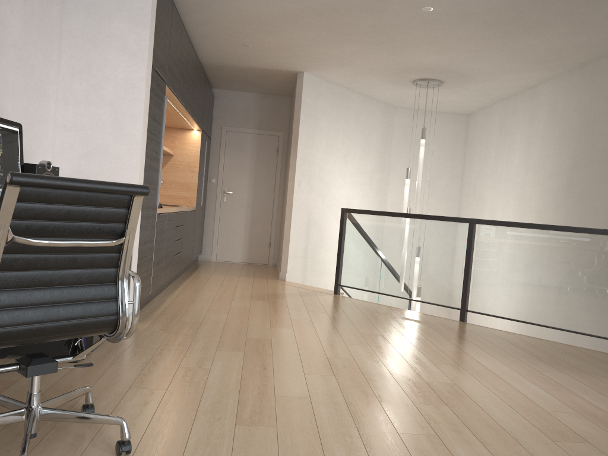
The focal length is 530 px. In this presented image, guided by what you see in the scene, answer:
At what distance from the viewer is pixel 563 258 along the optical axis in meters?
4.54

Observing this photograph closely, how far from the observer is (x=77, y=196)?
1.71 metres

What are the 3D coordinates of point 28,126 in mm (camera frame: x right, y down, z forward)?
(-1712, -633, 3276)

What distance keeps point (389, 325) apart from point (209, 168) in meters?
4.63

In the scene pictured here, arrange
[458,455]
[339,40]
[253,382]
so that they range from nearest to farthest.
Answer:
[458,455] → [253,382] → [339,40]

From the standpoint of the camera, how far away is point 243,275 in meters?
6.98

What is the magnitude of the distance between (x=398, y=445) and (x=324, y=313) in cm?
271

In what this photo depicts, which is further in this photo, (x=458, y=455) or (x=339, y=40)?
(x=339, y=40)

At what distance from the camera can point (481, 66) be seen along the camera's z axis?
585 cm

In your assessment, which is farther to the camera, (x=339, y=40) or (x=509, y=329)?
(x=509, y=329)

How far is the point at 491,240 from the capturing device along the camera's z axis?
16.2ft

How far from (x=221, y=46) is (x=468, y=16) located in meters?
2.77

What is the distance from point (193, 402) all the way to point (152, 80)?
2456 mm

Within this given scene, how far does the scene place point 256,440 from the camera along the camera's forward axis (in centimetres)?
214

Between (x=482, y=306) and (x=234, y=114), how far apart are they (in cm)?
498

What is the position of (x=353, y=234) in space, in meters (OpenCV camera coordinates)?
(0.56, 0.07, 5.97)

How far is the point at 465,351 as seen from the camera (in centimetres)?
392

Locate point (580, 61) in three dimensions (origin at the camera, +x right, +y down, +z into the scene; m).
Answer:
(2.83, -1.71, 5.39)

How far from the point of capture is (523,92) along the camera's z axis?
6.76m

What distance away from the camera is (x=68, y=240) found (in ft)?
5.74

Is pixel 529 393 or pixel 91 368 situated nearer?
pixel 91 368

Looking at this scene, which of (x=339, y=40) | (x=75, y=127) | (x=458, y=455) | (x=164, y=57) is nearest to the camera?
(x=458, y=455)

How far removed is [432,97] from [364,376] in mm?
5433
